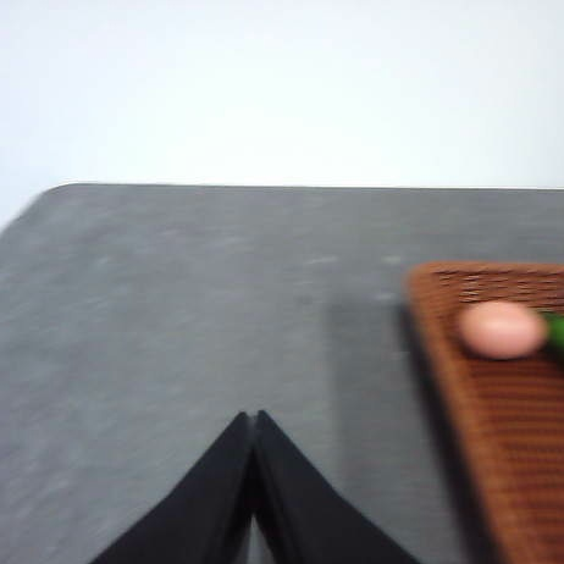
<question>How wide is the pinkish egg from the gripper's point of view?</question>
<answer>4.3 centimetres</answer>
